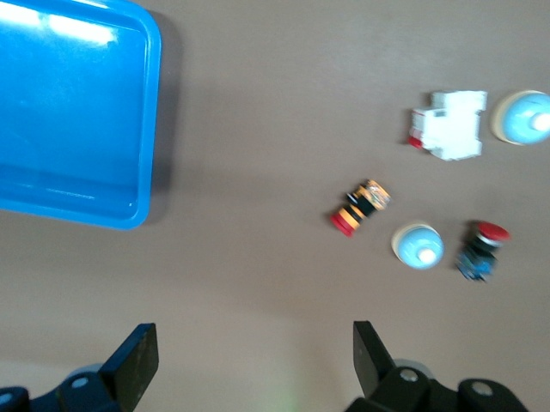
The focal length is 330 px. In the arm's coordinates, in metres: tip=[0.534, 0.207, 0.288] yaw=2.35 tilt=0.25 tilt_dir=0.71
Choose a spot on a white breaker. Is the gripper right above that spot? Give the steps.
White breaker: pixel (449, 126)
Where the gripper would land: (269, 173)
Error right in the picture ≈ 0.209 m
Error up in the picture ≈ 0.065 m
Picture right, in the arm's axes = (cos(yaw), sin(yaw)) = (cos(2.35), sin(2.35)) = (-0.703, 0.711)
Picture up, in the arm's axes = (-sin(yaw), cos(yaw)) = (-0.711, -0.703)
Move = error right * picture right + error up * picture up = 0.209 * (-0.703, 0.711) + 0.065 * (-0.711, -0.703) = (-0.193, 0.103) m
Target = tip + move = (0.534, 0.207) + (-0.193, 0.103) = (0.341, 0.310) m
Distance to move = sqrt((-0.193)^2 + 0.103^2) = 0.219 m
Lined up (within 0.02 m)? 0.219 >= 0.02, so no
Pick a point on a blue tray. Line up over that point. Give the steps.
Blue tray: pixel (130, 215)
Where the gripper would land: (269, 173)
Error right in the picture ≈ -0.180 m
Error up in the picture ≈ -0.047 m
Picture right, in the arm's axes = (cos(yaw), sin(yaw)) = (cos(2.35), sin(2.35)) = (-0.703, 0.711)
Picture up, in the arm's axes = (-sin(yaw), cos(yaw)) = (-0.711, -0.703)
Move = error right * picture right + error up * picture up = -0.180 * (-0.703, 0.711) + (-0.047) * (-0.711, -0.703) = (0.160, -0.095) m
Target = tip + move = (0.534, 0.207) + (0.160, -0.095) = (0.694, 0.112) m
Distance to move = sqrt(0.160^2 + (-0.095)^2) = 0.186 m
Lined up to begin with (within 0.02 m)? 0.186 >= 0.02, so no
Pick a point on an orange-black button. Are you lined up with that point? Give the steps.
Orange-black button: pixel (361, 207)
Where the gripper would land: (269, 173)
Error right in the picture ≈ 0.116 m
Error up in the picture ≈ -0.037 m
Picture right, in the arm's axes = (cos(yaw), sin(yaw)) = (cos(2.35), sin(2.35)) = (-0.703, 0.711)
Picture up, in the arm's axes = (-sin(yaw), cos(yaw)) = (-0.711, -0.703)
Move = error right * picture right + error up * picture up = 0.116 * (-0.703, 0.711) + (-0.037) * (-0.711, -0.703) = (-0.055, 0.108) m
Target = tip + move = (0.534, 0.207) + (-0.055, 0.108) = (0.479, 0.315) m
Distance to move = sqrt((-0.055)^2 + 0.108^2) = 0.121 m
Lined up (within 0.02 m)? 0.121 >= 0.02, so no
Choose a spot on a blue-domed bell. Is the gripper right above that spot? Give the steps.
Blue-domed bell: pixel (526, 117)
Where the gripper would land: (269, 173)
Error right in the picture ≈ 0.297 m
Error up in the picture ≈ 0.075 m
Picture right, in the arm's axes = (cos(yaw), sin(yaw)) = (cos(2.35), sin(2.35)) = (-0.703, 0.711)
Picture up, in the arm's axes = (-sin(yaw), cos(yaw)) = (-0.711, -0.703)
Move = error right * picture right + error up * picture up = 0.297 * (-0.703, 0.711) + 0.075 * (-0.711, -0.703) = (-0.262, 0.158) m
Target = tip + move = (0.534, 0.207) + (-0.262, 0.158) = (0.272, 0.365) m
Distance to move = sqrt((-0.262)^2 + 0.158^2) = 0.306 m
Lined up (within 0.02 m)? 0.306 >= 0.02, so no
